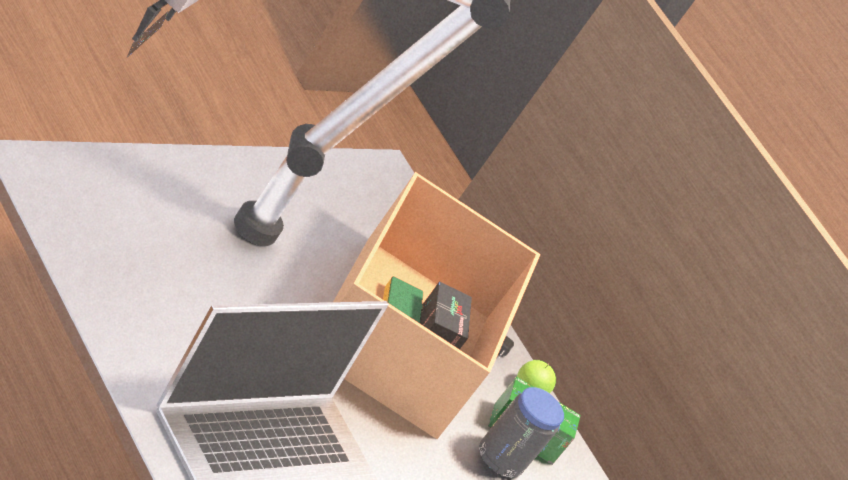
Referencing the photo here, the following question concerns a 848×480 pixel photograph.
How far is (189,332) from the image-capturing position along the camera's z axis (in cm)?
356.2

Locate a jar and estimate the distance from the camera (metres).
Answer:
(521, 432), 3.647 metres

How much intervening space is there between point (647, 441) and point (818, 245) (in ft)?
1.750

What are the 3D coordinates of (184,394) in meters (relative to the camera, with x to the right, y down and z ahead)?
(-0.361, 0.233, 3.394)

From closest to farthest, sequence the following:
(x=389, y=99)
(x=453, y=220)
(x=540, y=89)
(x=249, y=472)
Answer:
(x=249, y=472), (x=389, y=99), (x=453, y=220), (x=540, y=89)

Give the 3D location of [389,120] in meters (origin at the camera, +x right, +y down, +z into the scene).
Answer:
(-0.084, -0.293, 5.518)

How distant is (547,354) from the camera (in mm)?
4321

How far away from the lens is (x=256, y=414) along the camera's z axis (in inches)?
137.21

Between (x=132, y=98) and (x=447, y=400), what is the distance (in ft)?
5.443

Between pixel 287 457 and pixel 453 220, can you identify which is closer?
pixel 287 457

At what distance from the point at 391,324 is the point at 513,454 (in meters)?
0.301

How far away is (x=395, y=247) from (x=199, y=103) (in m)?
1.312

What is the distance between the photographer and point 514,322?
438.7 centimetres

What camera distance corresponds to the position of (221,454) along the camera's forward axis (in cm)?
338.1

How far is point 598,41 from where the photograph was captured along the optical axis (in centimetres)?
421.5

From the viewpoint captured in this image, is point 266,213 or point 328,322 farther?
point 266,213

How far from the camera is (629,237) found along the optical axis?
13.651 feet

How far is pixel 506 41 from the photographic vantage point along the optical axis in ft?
17.775
